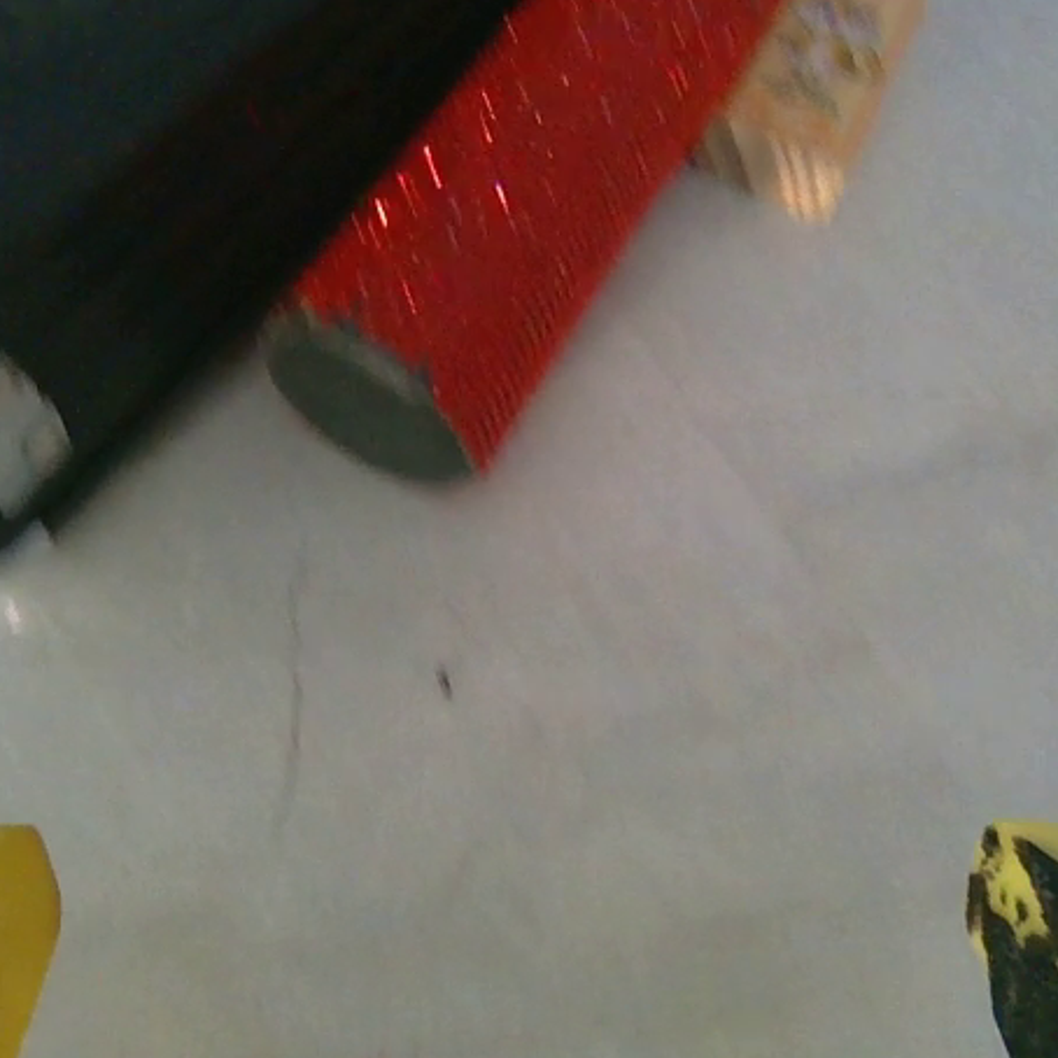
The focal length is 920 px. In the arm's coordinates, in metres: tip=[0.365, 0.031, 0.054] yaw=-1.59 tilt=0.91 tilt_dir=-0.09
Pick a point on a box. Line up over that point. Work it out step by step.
Box: pixel (791, 133)
Spot straight below the gripper: (486, 900)
Offset right in the image: about 0.059 m
Offset up in the image: about 0.138 m
Image right, in the arm's axes = (cos(yaw), sin(yaw)) = (cos(-1.59), sin(-1.59)) = (-0.019, -1.000)
Image up, in the arm's axes = (-sin(yaw), cos(yaw)) = (1.000, -0.019)
Move = offset right * image right + offset up * image up = 0.059 * (-0.019, -1.000) + 0.138 * (1.000, -0.019) = (0.137, -0.062) m
Goal = tip + move = (0.365, 0.031) + (0.137, -0.062) = (0.502, -0.031) m
Length of the move = sqrt(0.137^2 + (-0.062)^2) = 0.150 m
Lined up already (within 0.02 m)? 0.150 >= 0.02, so no
